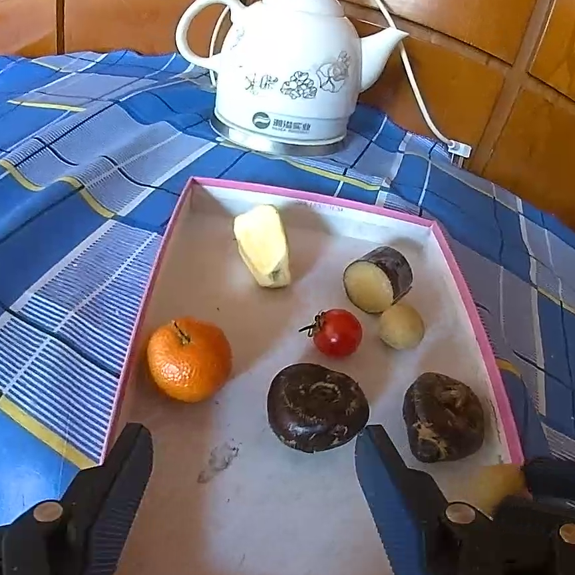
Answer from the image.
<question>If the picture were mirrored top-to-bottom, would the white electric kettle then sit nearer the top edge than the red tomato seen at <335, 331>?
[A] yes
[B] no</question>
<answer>B</answer>
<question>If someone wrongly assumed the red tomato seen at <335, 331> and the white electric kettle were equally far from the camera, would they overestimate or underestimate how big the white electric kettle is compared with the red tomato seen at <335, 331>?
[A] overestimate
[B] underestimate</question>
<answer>B</answer>
